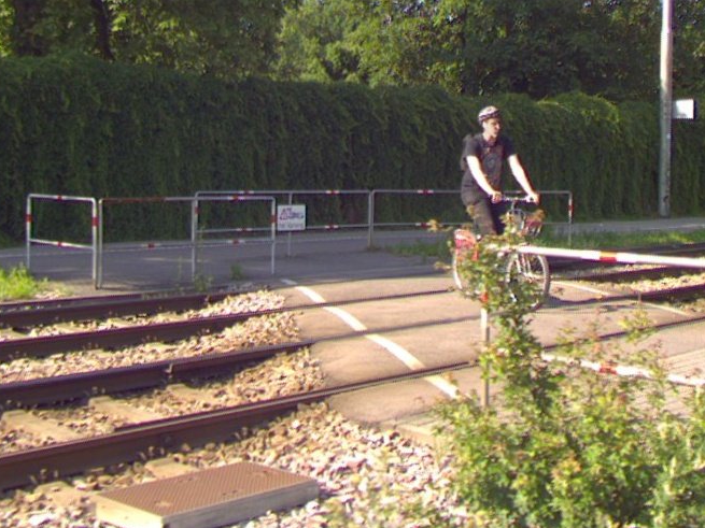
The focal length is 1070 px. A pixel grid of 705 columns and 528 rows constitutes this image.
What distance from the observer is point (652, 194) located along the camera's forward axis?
32317mm

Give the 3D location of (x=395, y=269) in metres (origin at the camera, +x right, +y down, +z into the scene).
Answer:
(0.57, 0.06, 14.87)

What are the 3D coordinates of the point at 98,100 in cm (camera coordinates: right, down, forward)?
(-427, -263, 1748)

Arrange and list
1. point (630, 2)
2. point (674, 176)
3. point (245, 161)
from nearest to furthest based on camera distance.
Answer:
point (245, 161)
point (674, 176)
point (630, 2)

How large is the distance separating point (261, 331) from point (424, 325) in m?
1.43

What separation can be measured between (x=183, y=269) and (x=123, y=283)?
1789 millimetres

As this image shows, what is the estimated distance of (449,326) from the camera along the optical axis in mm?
9476

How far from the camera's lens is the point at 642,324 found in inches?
394

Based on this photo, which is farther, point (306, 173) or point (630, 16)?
point (630, 16)

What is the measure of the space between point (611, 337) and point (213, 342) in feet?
10.9

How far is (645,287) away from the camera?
14580 millimetres

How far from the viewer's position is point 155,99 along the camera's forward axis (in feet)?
60.0

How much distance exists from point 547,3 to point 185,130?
1821 cm

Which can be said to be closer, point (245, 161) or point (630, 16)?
point (245, 161)

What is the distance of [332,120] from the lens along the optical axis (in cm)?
2167

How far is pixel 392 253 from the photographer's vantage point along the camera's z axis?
1743cm

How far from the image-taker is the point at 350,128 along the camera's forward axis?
22.1 meters

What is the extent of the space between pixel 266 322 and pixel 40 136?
28.0ft

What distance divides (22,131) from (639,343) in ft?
36.3

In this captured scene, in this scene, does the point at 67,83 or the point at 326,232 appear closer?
the point at 67,83

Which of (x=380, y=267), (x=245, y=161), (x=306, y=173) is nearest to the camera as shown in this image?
(x=380, y=267)

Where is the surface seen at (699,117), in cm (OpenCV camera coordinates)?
(1038, -427, 3287)

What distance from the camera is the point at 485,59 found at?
34.6 metres
